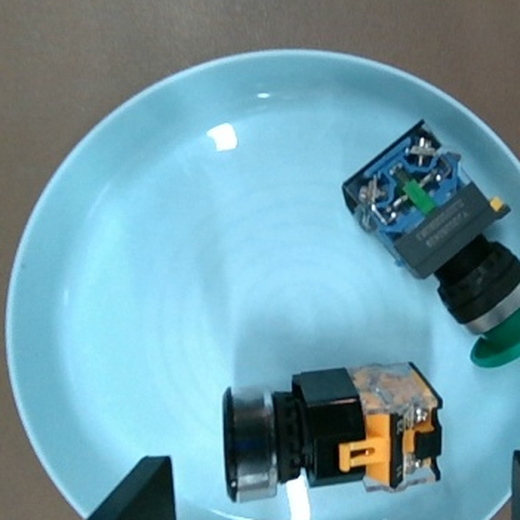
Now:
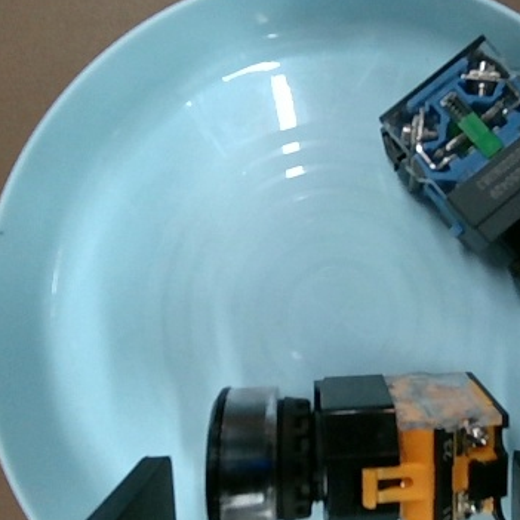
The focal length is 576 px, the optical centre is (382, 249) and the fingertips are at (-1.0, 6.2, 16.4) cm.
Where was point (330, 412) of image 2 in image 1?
[313, 404]
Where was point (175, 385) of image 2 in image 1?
[171, 379]
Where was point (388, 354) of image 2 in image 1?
[346, 350]
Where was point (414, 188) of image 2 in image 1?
[366, 228]
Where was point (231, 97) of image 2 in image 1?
[213, 145]
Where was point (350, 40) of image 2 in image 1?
[313, 103]
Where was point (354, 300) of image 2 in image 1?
[318, 310]
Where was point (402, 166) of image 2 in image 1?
[357, 211]
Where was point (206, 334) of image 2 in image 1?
[196, 338]
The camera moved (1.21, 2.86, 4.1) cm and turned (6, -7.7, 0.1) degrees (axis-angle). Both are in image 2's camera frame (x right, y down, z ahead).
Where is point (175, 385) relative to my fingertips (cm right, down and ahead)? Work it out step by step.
Same point in image 1: (171, 379)
Lens distortion: small
Without the rotation = (171, 379) rotated by (-6, 7.7, -0.1) degrees = (251, 438)
Parallax in x = 251 - 175 = 76 px
Pixels from centre = 251 - 382 = -131 px
Depth = (focal length * move right - pixels from centre * move ahead) / parallax = (576 * 1.21 - (-131) * 4.1) / 76 = (696.96 - (-537.1)) / 76 = 1234.06 / 76 = 16.2 cm
Right of the camera = (x - centre x) * depth / focal length = (175 - 382) * 16.2 / 576 = -5.8 cm
Down from the camera = (y - centre y) * depth / focal length = (385 - 249) * 16.2 / 576 = 3.8 cm
From the fingertips = (right, down, depth) - fingertips = (-5.8, 3.8, 16.2) - (-1.0, 6.2, 16.4) = (-4.8, -2.4, -0.2) cm
Between the fingers? no
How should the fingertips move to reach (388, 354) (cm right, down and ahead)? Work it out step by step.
Same point in image 1: (346, 350)
Lens distortion: small
Without the rotation = (346, 350) rotated by (-6, 7.7, -0.1) degrees = (424, 414)
Parallax in y = 414 - 354 = 60 px
Pixels from centre = 414 - 249 = 165 px
Depth = (focal length * move down - pixels from centre * move ahead) / parallax = (576 * 2.86 - 165 * 4.1) / 60 = (1647.36 - 676.5) / 60 = 970.86 / 60 = 16.2 cm
Right of the camera = (x - centre x) * depth / focal length = (388 - 382) * 16.2 / 576 = 0.2 cm
Down from the camera = (y - centre y) * depth / focal length = (354 - 249) * 16.2 / 576 = 3.0 cm
From the fingertips = (right, down, depth) - fingertips = (0.2, 3.0, 16.2) - (-1.0, 6.2, 16.4) = (1.2, -3.2, -0.2) cm
Between the fingers? no
